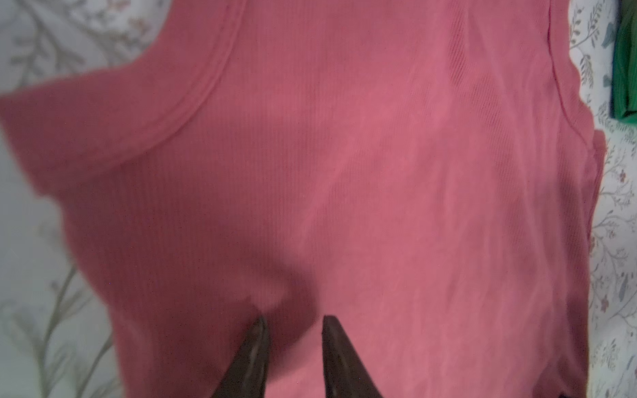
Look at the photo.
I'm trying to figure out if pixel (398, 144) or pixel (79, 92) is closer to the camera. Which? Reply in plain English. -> Pixel (79, 92), I think.
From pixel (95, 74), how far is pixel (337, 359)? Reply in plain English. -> Best guess: 109 millimetres.
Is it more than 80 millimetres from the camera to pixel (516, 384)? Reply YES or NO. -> YES.
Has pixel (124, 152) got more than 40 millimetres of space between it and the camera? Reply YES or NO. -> YES.
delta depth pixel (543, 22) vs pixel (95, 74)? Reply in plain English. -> 111 millimetres.
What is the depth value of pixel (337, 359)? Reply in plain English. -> I'd say 67 millimetres.
